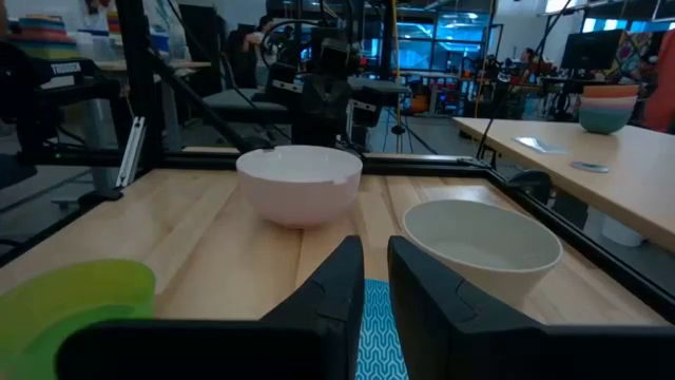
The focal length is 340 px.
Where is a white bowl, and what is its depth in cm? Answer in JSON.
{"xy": [285, 185], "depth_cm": 42.9}
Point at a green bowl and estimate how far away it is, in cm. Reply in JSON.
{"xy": [92, 291], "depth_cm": 32.4}
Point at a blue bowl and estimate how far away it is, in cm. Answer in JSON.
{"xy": [601, 121], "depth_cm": 115.3}
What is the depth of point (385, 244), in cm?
47.6
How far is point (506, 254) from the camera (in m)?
0.44
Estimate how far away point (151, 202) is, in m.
0.57
